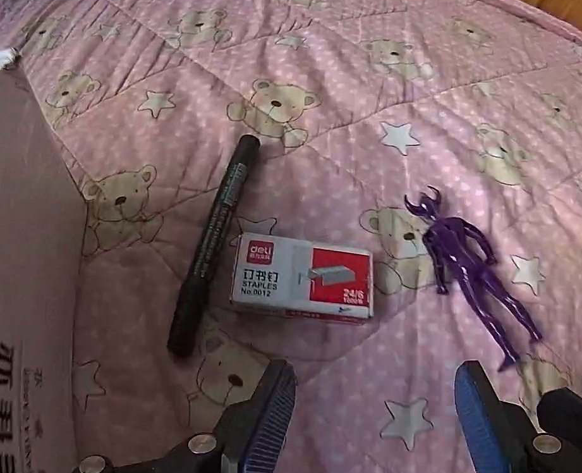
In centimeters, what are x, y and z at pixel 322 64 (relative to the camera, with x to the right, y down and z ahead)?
(2.0, -13.8, 29.2)

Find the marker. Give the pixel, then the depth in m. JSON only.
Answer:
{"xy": [215, 235], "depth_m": 0.204}

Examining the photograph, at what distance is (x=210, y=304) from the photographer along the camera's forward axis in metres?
0.20

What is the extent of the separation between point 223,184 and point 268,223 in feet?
0.11

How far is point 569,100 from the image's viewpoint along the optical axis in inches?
12.67

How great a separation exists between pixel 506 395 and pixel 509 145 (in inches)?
7.79

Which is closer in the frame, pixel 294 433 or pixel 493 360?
pixel 294 433

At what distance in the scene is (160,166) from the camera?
9.24 inches

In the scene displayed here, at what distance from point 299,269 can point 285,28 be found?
23.5 cm

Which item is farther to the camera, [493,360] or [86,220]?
[86,220]

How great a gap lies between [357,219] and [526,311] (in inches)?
4.80

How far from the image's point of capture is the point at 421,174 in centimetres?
25.0

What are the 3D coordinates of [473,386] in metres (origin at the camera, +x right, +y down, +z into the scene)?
(0.049, 0.041, 0.093)

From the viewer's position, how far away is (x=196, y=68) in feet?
0.92

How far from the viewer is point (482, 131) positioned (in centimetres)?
27.5

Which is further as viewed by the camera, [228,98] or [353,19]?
[353,19]

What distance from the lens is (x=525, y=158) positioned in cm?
26.9

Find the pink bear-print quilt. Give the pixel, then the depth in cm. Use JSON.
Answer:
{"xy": [501, 49], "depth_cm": 34.6}

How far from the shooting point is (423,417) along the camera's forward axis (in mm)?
176
